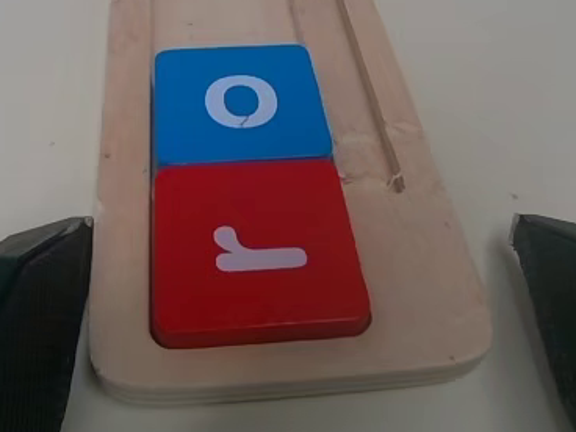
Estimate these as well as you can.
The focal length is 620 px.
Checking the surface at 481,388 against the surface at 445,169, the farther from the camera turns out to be the surface at 445,169.
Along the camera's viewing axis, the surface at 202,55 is 12.1 centimeters out.
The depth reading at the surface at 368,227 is 10.4 centimeters.
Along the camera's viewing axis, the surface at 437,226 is 10.5 centimeters out.
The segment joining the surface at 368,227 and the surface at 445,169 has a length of 2.8 centimeters.
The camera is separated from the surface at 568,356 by 8.9 centimeters.
